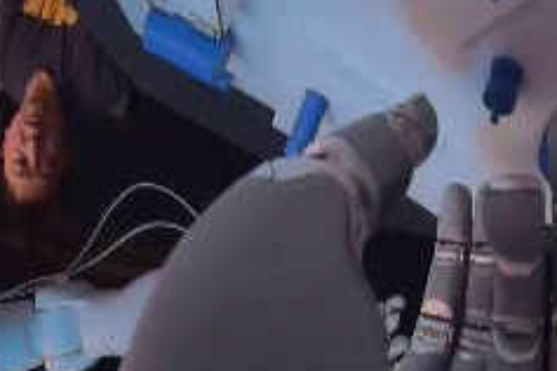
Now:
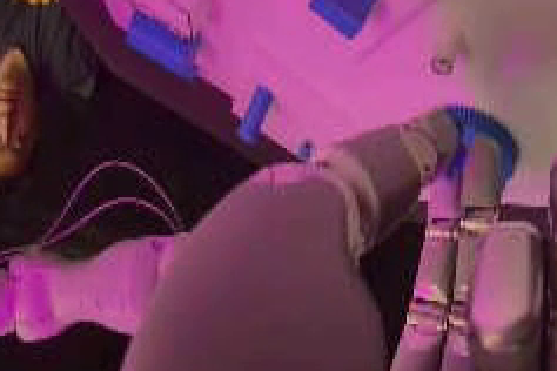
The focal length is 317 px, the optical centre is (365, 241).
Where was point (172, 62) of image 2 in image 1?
[200, 68]
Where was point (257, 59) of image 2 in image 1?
[307, 57]
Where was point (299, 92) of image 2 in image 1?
[363, 97]
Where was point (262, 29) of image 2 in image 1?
[317, 11]
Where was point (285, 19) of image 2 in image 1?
out of view
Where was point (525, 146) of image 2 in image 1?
out of view
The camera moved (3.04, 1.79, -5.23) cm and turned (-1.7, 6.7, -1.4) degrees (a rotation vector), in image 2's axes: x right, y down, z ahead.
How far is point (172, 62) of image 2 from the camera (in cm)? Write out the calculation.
In image 1: (200, 68)
Lens distortion: too large to triangulate
Estimated depth ≈ 21.6 cm
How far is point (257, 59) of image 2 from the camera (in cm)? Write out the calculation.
In image 1: (307, 57)
Lens distortion: too large to triangulate
Estimated depth ≈ 21.7 cm
